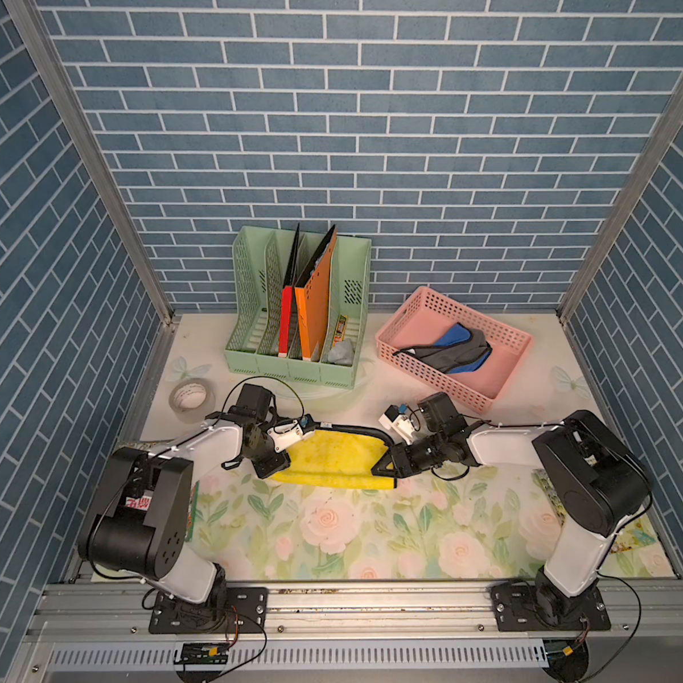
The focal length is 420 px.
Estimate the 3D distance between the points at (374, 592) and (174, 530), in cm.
46.8
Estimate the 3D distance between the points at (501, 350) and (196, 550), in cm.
86.6
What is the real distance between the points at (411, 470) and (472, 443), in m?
0.16
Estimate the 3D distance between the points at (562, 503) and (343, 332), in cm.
74.0
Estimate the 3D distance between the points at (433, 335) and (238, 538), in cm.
70.2
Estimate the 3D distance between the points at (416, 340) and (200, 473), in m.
0.75
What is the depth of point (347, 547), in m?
0.82
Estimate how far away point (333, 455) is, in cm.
94.0
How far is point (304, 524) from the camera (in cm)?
85.1
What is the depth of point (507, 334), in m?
1.11
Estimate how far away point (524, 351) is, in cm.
104.2
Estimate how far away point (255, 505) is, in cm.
87.4
